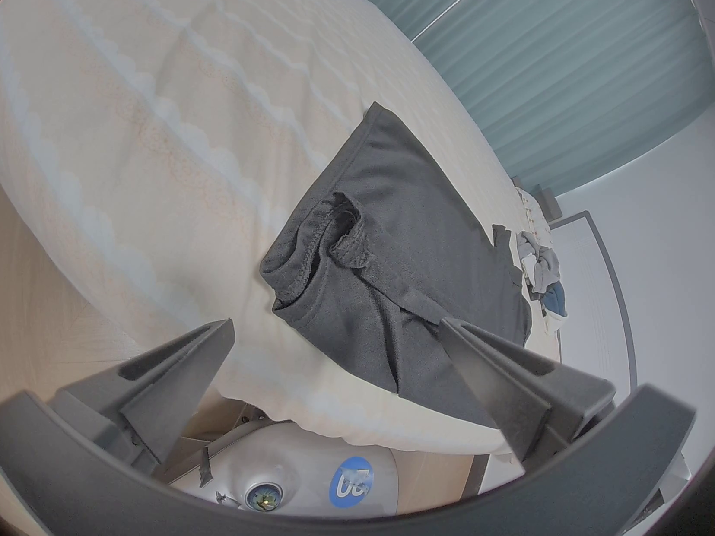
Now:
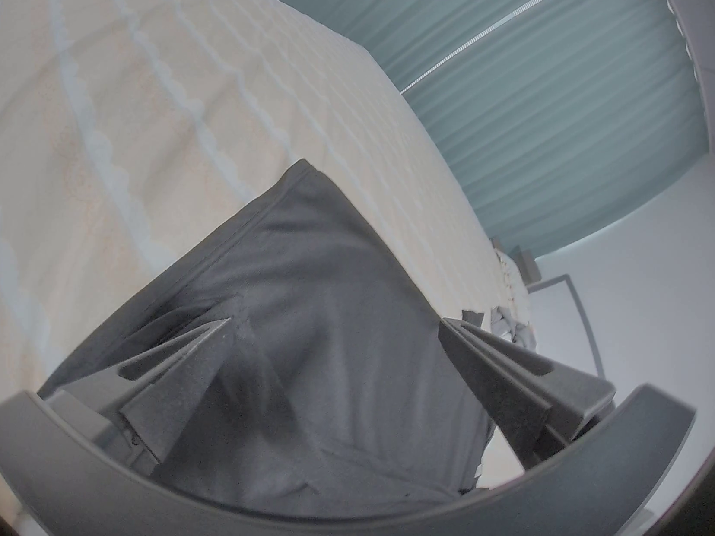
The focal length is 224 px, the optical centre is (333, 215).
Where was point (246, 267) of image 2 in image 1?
[366, 166]
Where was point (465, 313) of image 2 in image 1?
[495, 227]
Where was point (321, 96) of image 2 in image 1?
[362, 55]
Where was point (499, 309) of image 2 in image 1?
[523, 234]
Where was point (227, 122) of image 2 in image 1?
[320, 78]
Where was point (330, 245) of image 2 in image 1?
[403, 158]
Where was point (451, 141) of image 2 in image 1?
[465, 86]
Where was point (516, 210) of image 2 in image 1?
[534, 150]
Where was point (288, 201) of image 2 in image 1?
[374, 129]
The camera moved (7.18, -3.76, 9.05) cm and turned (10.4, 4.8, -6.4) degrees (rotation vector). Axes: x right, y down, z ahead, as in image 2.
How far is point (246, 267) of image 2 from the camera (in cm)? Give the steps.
Same point in image 1: (366, 166)
Lens distortion: small
With the camera's turn undone = (366, 166) rotated by (-10.4, -4.8, 6.4) degrees = (349, 210)
Parallax in x = 349 - 246 = 103 px
Pixels from centre = 349 - 333 = 16 px
Depth = (focal length * move right - pixels from centre * move ahead) / parallax = (224 * 7.18 - 16 * 9.05) / 103 = (1608.32 - 144.8) / 103 = 1463.52 / 103 = 14.2 cm
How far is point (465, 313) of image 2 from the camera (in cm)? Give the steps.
Same point in image 1: (495, 227)
Lens distortion: too large to triangulate
Depth: about 38.5 cm
